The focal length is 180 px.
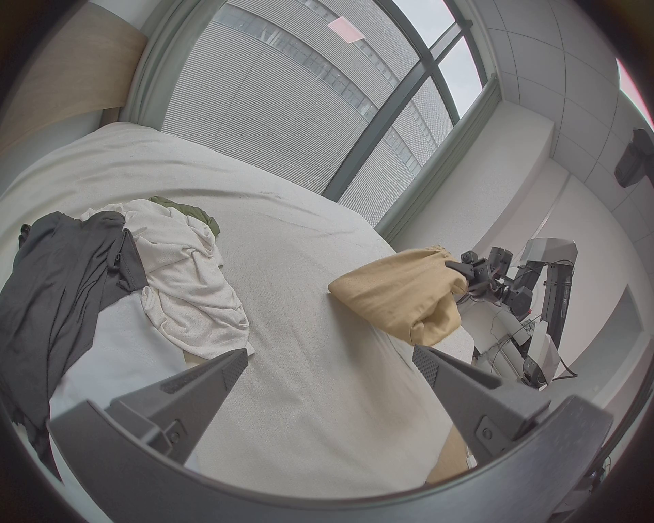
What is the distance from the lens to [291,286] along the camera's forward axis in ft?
1.22

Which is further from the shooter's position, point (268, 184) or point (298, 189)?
point (298, 189)

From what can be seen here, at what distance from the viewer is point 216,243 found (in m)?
0.33

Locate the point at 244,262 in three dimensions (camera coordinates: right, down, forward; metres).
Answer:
(-0.168, 0.001, 0.342)

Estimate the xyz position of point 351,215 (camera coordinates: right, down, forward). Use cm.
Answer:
(19.3, -36.4, 135.6)

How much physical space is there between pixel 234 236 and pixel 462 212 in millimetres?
2194

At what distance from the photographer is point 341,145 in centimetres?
129.4

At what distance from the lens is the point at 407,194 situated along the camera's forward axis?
1.72 meters

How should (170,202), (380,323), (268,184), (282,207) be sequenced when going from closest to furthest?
(380,323) < (170,202) < (282,207) < (268,184)

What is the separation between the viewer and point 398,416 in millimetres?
248

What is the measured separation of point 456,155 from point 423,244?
44.78 inches

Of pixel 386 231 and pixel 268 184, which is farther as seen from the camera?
pixel 386 231

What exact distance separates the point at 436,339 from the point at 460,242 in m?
1.98

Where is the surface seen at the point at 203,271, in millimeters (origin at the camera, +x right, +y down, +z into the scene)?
(-175, 14, 220)

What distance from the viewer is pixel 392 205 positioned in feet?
5.93

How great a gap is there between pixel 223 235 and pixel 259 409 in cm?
33.8

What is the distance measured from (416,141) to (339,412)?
80.93 inches

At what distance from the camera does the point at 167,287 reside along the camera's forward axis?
176mm

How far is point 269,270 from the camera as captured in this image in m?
0.37

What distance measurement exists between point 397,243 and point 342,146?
52.52 inches

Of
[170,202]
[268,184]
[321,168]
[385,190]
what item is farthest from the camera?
[385,190]

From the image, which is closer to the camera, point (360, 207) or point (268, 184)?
point (268, 184)

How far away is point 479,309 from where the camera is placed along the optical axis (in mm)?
1884
